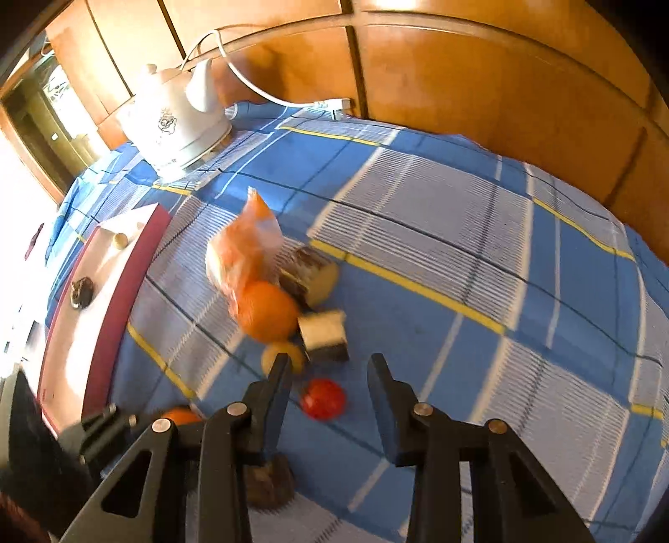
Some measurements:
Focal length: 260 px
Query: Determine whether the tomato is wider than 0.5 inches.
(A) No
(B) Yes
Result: (B)
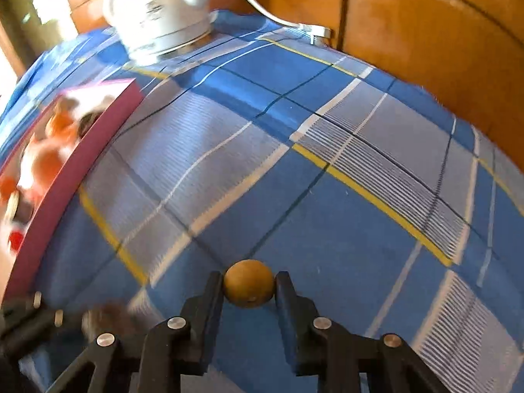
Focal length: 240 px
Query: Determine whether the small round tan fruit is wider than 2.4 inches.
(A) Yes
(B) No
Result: (B)
